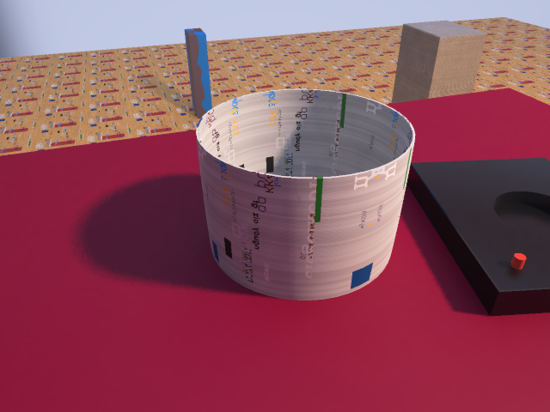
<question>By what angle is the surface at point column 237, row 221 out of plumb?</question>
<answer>About 1°</answer>
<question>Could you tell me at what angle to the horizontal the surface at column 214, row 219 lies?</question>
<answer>About 89°</answer>
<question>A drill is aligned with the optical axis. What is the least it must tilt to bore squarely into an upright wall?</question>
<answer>About 34°</answer>
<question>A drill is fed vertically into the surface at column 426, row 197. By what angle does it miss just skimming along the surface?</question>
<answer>About 0°</answer>
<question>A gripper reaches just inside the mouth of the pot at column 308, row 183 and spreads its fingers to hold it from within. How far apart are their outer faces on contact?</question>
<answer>About 11.2 centimeters</answer>
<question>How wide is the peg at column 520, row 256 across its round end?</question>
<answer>About 0.5 centimeters</answer>
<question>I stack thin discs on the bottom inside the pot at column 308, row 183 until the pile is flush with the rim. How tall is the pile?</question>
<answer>About 7.2 centimeters</answer>
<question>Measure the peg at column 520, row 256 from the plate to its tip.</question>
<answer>About 0.6 centimeters</answer>
